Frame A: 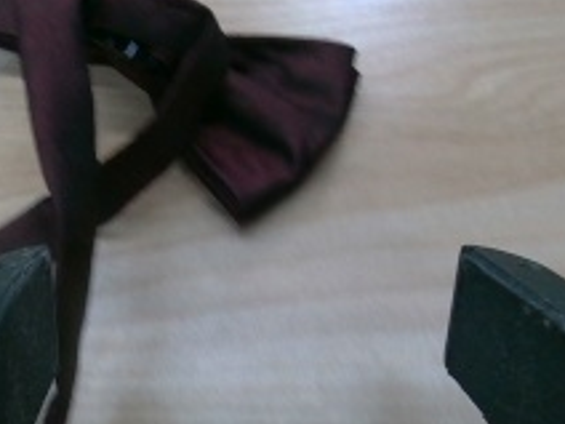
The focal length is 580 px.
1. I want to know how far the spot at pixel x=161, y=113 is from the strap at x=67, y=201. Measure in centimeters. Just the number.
3
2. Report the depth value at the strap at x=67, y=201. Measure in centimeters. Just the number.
12
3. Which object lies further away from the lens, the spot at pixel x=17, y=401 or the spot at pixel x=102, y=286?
spot at pixel x=102, y=286
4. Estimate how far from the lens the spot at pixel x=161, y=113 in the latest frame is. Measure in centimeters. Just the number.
14
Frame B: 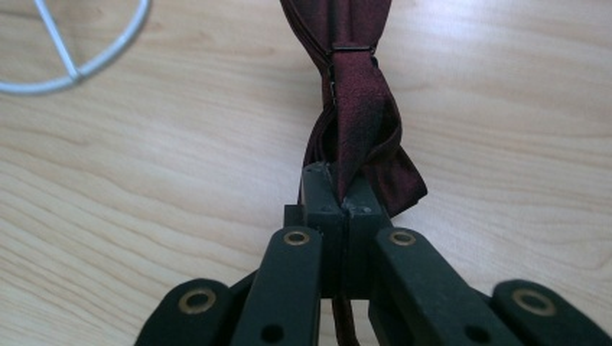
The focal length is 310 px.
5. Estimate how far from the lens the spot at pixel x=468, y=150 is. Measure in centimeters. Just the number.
17
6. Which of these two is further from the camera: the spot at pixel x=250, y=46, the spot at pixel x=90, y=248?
spot at pixel x=250, y=46
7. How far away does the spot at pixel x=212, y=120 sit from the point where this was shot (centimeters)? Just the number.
19
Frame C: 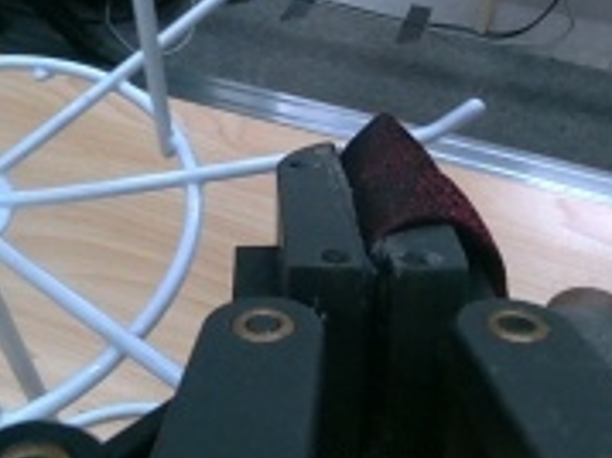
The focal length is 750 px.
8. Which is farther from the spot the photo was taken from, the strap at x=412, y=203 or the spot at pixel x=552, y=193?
spot at pixel x=552, y=193
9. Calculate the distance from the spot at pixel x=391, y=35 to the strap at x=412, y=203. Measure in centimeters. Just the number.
163
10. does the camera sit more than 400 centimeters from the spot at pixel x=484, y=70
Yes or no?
no
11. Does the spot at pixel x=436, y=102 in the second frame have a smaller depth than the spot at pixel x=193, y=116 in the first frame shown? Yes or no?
no
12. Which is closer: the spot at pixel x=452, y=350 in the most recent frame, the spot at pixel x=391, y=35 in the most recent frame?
spot at pixel x=452, y=350 in the most recent frame
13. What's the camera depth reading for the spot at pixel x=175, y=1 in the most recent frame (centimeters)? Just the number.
171
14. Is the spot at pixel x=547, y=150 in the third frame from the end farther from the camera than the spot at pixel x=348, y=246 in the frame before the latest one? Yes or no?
yes
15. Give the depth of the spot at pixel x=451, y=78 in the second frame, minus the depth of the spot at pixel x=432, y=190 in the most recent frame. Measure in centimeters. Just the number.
9
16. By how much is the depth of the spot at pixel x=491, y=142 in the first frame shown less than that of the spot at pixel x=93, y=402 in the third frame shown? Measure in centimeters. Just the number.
17
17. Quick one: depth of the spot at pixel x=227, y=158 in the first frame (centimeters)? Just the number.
15
